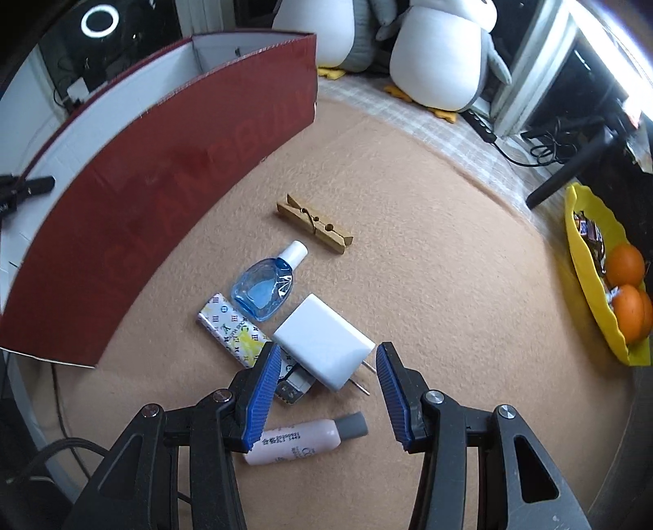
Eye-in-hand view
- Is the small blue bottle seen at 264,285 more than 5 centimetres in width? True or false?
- false
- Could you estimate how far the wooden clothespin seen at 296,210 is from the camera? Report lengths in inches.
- It's roughly 6.7 inches from the lens.
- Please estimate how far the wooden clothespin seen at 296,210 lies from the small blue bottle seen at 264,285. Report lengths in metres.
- Roughly 0.058 metres in a straight line.
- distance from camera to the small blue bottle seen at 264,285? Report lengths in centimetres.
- The depth is 15.1 centimetres.
